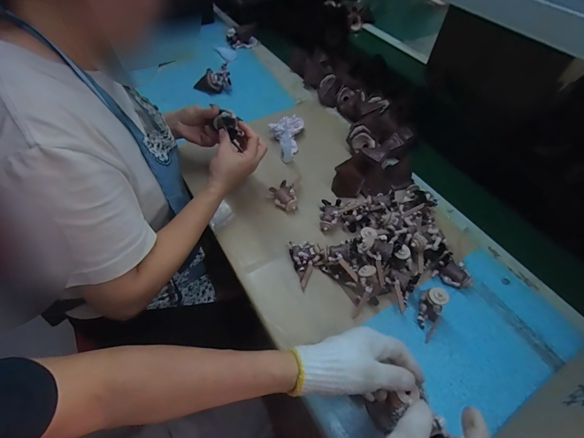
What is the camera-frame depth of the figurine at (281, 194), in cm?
62.0
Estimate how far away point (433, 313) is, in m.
0.450
